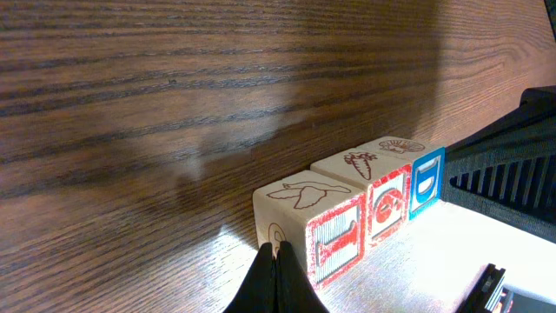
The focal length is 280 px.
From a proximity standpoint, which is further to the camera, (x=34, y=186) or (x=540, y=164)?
(x=540, y=164)

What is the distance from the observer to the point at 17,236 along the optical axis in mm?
66

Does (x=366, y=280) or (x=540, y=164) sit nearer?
(x=540, y=164)

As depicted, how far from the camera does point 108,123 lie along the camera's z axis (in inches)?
2.91

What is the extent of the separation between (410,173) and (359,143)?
3.4 centimetres

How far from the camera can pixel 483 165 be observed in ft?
0.453

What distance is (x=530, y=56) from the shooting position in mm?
356

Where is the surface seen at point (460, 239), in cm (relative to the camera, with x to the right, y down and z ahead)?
(20.4, 9.2, 31.3)

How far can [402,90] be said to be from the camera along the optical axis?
0.550 ft

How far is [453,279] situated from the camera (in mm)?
325

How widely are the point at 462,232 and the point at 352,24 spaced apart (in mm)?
289

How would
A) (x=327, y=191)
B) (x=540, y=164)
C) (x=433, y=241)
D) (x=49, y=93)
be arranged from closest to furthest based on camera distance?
(x=49, y=93) < (x=327, y=191) < (x=540, y=164) < (x=433, y=241)

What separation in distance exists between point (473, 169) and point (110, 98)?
0.520ft

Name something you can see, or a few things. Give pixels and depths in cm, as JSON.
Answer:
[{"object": "red-printed block", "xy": [306, 228], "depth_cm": 8.7}]

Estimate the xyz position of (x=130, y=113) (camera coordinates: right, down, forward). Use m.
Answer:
(-0.041, -0.012, 0.077)

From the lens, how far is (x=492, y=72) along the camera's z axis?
0.269 metres

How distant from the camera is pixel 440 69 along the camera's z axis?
19.5 cm

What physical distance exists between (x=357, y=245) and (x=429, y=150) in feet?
0.202
